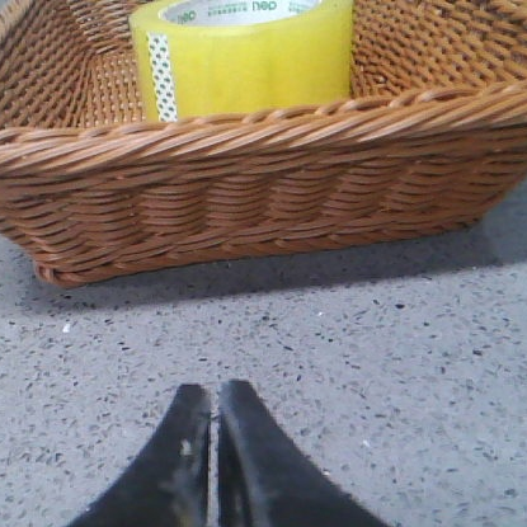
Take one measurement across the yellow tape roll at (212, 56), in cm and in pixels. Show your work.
Actual size ≈ 10.0 cm
Edge pixels: (139, 60), (348, 60)
Apparent size = 348 - 139 = 209 px
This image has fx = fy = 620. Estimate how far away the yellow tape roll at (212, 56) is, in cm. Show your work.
Depth = focal length × actual size / apparent size = 620 × 10.0 / 209 = 29.7 cm
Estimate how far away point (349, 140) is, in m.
0.176
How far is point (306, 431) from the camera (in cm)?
17.2
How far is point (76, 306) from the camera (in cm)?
22.7
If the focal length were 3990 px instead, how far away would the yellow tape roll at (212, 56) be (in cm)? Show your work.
Depth = focal length × actual size / apparent size = 3990 × 10.0 / 209 = 190.9 cm
